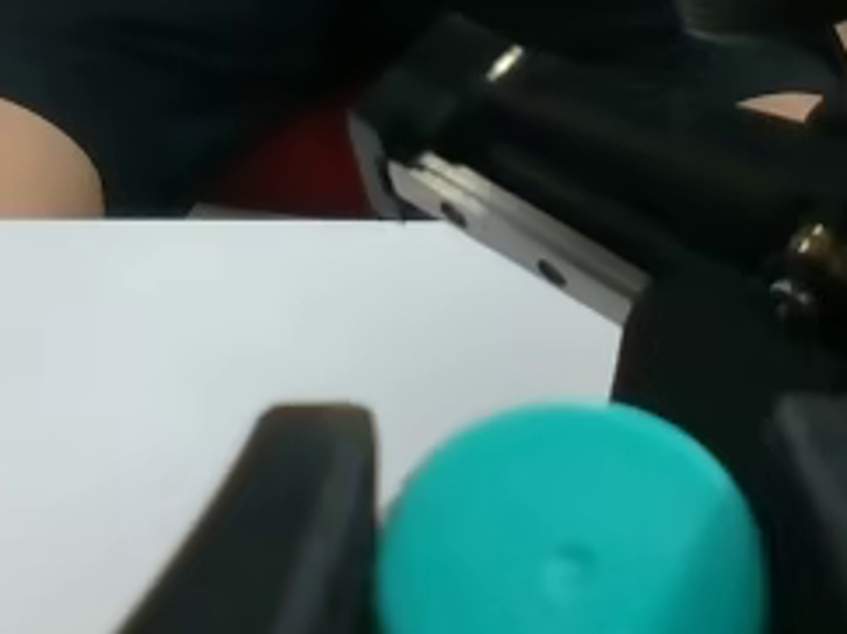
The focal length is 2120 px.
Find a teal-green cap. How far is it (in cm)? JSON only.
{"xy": [572, 586], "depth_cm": 10.5}
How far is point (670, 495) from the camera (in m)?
0.11
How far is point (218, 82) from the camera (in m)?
1.11
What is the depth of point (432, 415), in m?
0.62
